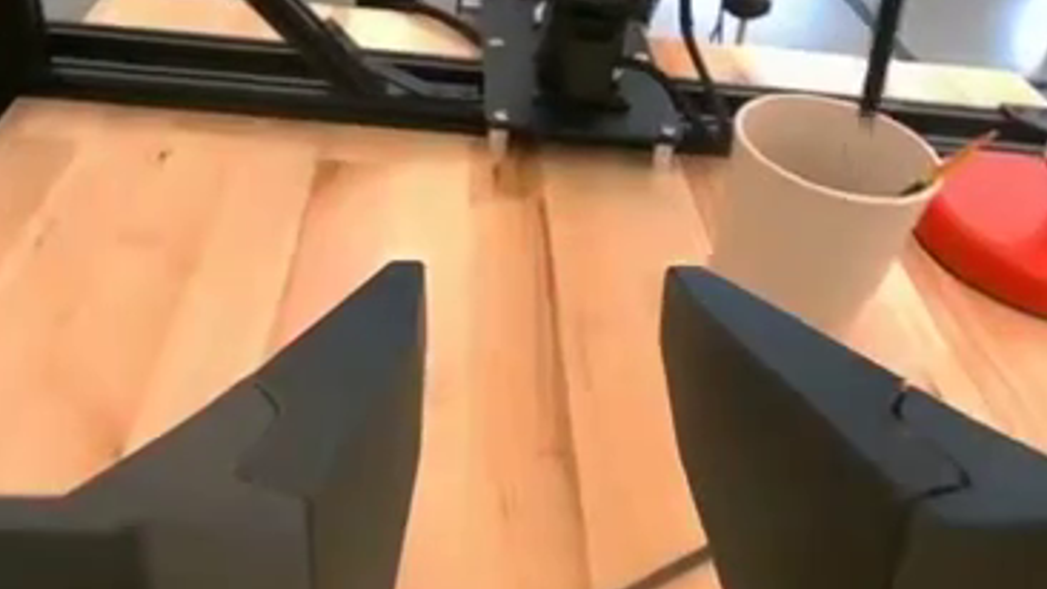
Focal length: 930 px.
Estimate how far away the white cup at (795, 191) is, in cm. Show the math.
Actual size ≈ 7.7 cm
Edge pixels: (734, 158), (902, 249)
Size in pixels = √((902 - 734)² + (249 - 158)²) = 191 px
Distance = focal length · actual size / size in pixels = 930 · 7.7 / 191 = 37.5 cm
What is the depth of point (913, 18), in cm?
325.0
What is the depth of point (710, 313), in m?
0.089
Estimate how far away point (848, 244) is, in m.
0.373
